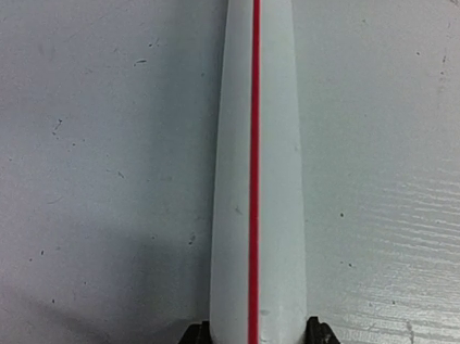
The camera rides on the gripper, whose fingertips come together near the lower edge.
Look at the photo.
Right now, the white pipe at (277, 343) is 1.1 centimetres from the gripper tips.
